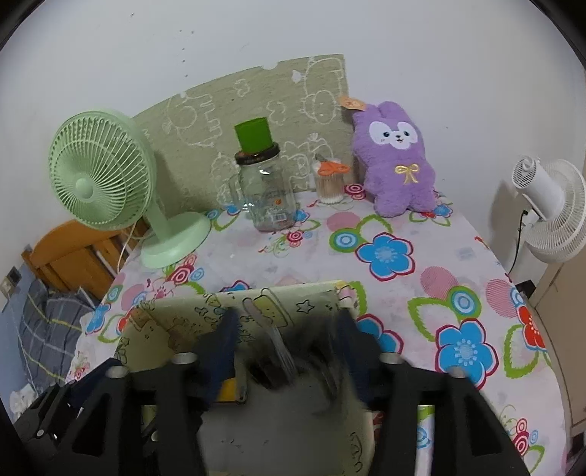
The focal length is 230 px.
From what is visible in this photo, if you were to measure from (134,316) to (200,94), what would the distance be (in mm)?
419

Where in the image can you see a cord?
[278, 343]

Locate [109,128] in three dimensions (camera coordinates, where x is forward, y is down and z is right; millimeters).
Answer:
(215, -153, -241)

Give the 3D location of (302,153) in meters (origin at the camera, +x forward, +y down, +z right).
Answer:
(0.467, -0.176, 0.021)

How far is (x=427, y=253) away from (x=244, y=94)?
423 millimetres

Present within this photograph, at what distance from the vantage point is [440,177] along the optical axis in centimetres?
48.3

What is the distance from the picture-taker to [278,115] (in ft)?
1.370

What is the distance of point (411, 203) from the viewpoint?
359 millimetres

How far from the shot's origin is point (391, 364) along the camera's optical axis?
6.3cm

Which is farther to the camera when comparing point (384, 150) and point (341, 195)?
point (341, 195)

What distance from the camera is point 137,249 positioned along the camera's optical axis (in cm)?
47.9

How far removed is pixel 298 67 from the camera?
35.9 centimetres

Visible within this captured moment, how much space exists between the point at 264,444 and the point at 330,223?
331 millimetres

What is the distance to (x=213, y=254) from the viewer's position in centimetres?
39.2

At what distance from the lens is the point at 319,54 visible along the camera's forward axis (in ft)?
1.118

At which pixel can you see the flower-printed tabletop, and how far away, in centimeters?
(395,255), 30.4 centimeters

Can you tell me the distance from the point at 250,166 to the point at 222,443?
13.92 inches

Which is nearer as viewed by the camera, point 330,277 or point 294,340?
point 294,340

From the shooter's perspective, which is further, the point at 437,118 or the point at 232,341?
the point at 437,118
